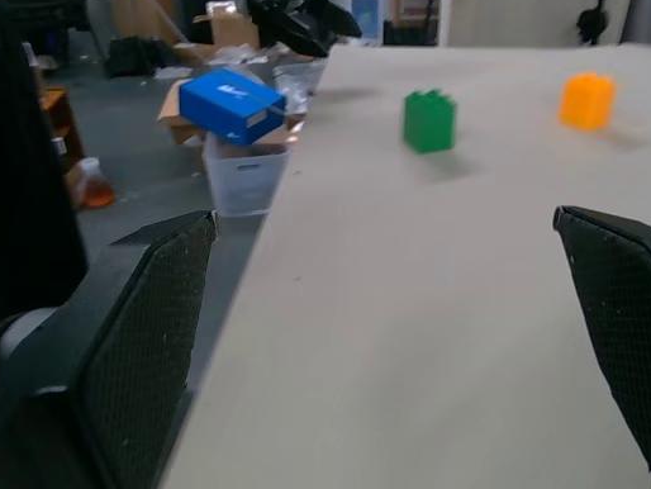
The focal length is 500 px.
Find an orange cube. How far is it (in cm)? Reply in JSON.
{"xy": [585, 109], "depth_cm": 43.5}
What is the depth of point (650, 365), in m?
0.071
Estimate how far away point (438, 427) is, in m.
0.180
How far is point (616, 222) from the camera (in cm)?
8.8
